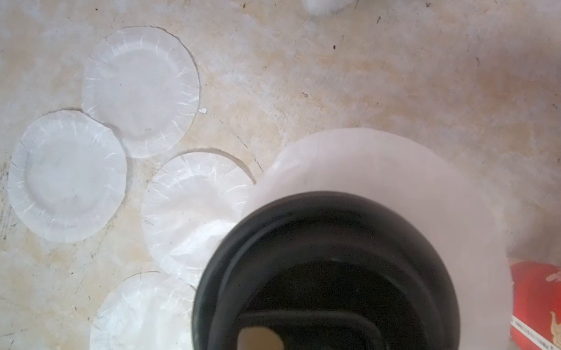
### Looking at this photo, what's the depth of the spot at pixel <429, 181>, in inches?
4.4 in.

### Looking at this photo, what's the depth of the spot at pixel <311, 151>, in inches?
4.8 in.

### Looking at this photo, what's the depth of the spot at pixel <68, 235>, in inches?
12.8 in.

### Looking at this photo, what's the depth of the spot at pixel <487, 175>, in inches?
10.4 in.

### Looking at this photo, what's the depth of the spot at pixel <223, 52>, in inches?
12.6 in.

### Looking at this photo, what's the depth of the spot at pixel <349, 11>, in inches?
11.9 in.

